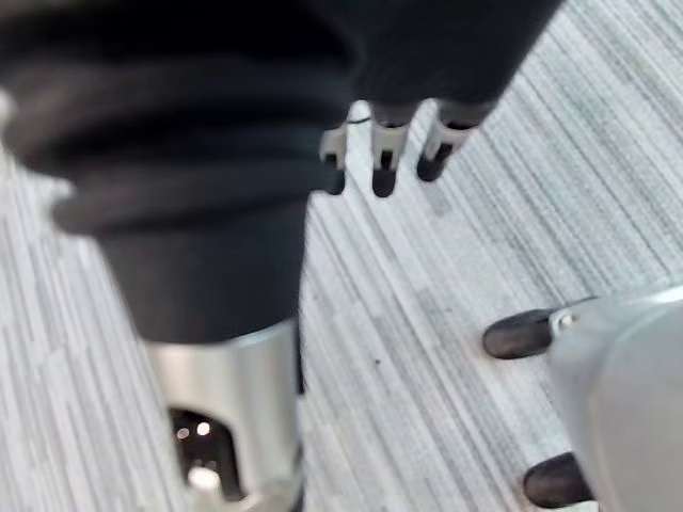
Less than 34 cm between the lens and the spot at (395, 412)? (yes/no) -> no
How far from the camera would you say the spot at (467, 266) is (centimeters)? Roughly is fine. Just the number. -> 55
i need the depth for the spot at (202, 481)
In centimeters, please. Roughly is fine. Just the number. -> 6
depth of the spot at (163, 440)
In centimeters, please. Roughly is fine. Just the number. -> 82
